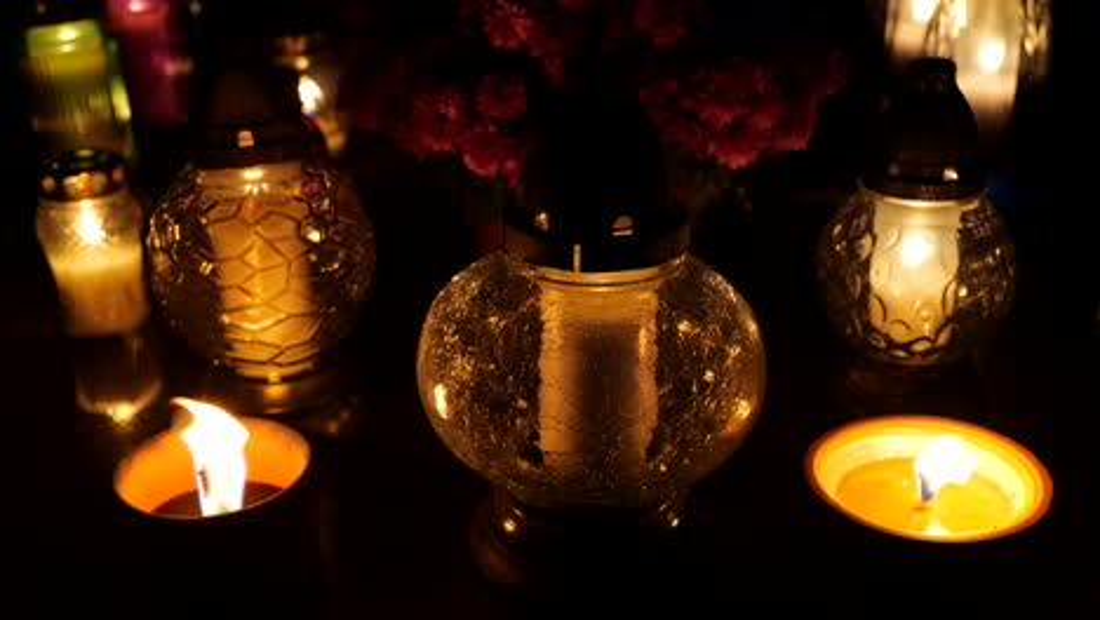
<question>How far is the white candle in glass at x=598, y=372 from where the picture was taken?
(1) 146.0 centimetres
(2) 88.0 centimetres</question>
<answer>2</answer>
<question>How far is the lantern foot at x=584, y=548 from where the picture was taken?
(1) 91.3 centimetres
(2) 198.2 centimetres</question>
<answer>1</answer>
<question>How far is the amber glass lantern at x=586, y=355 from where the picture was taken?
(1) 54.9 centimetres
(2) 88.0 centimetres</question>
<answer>2</answer>
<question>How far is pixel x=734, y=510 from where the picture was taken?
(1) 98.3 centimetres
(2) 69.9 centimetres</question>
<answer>1</answer>
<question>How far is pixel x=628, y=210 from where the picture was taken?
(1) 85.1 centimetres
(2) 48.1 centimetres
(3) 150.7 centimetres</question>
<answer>1</answer>
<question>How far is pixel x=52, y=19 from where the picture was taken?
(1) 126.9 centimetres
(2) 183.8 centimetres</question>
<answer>1</answer>
